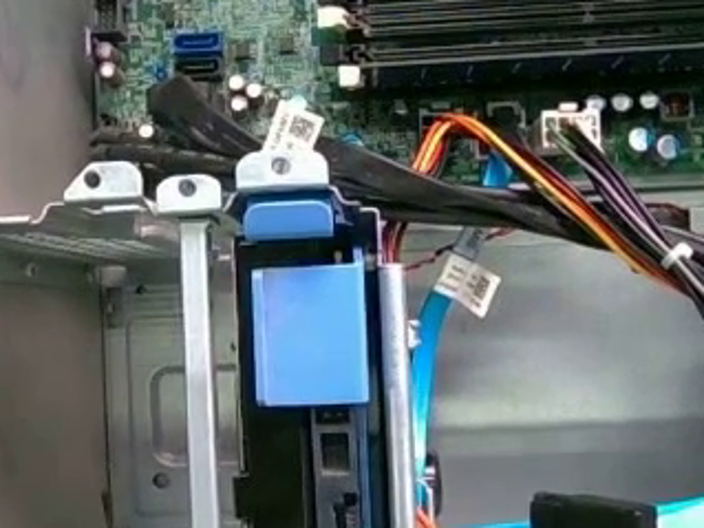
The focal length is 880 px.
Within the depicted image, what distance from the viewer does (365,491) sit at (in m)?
0.169

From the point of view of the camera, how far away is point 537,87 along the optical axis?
30.0cm

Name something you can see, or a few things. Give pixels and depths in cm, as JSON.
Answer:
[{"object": "disk", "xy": [312, 412], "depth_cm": 16.7}]

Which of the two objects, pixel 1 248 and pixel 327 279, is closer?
pixel 327 279

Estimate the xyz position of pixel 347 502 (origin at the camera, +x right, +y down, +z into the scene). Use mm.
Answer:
(-1, 46, 168)

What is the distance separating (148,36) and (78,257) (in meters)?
0.091

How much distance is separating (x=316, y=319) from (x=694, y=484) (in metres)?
0.211

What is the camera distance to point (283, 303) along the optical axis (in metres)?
0.164

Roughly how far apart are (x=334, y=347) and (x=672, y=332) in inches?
7.74

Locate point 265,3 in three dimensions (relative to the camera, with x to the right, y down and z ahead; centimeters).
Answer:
(-3.1, -9.2, 30.9)

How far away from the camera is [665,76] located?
0.302 metres

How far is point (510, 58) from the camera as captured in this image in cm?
27.6

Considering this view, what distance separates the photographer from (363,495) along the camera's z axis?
0.169m

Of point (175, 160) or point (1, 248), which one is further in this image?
point (175, 160)

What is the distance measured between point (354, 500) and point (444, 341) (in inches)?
6.20

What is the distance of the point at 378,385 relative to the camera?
0.174 meters

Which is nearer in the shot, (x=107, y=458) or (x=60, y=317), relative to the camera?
(x=60, y=317)

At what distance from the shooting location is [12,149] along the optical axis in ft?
0.756
